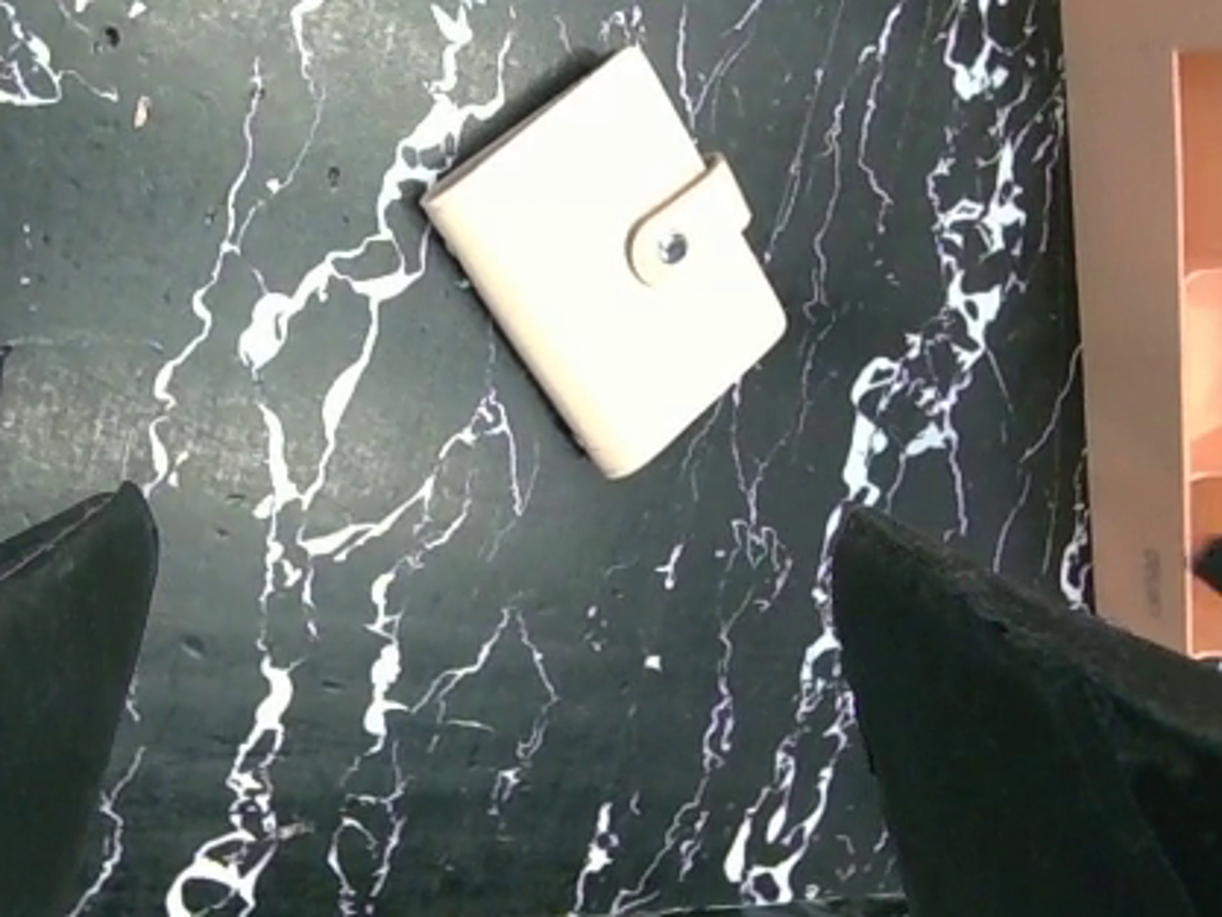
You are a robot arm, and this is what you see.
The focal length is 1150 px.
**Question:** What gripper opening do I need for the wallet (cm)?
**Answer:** approx. 8.0 centimeters

